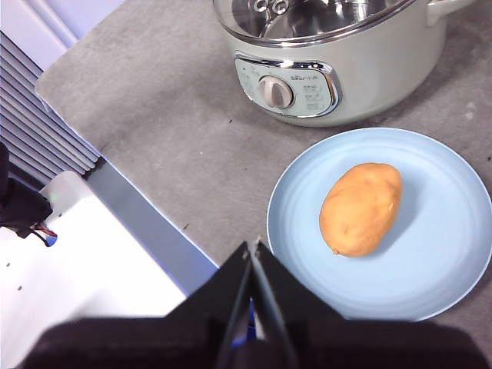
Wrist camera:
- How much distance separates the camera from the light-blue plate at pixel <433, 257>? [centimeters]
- around 30.9 cm
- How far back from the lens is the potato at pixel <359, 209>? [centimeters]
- around 29.5 cm
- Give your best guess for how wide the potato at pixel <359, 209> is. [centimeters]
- around 6.0 cm
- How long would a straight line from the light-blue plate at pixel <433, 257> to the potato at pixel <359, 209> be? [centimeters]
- around 8.3 cm
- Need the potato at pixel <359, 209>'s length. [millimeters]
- around 92 mm
